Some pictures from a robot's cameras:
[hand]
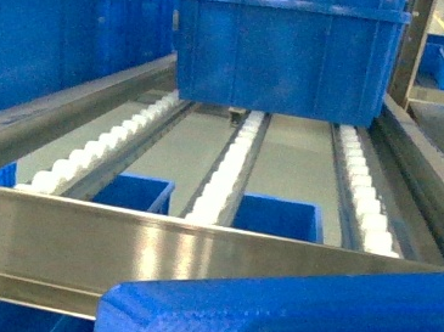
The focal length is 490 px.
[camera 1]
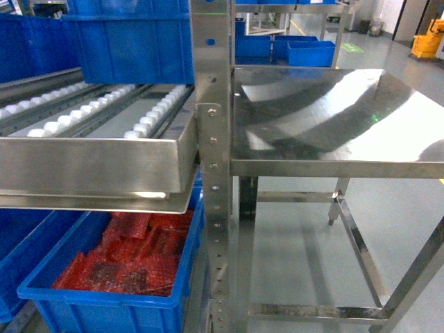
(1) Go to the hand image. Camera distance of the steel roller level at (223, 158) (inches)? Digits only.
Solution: 22.2
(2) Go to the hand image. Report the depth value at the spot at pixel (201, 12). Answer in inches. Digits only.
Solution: 30.2
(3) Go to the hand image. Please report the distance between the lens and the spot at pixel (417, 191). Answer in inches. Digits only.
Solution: 21.3
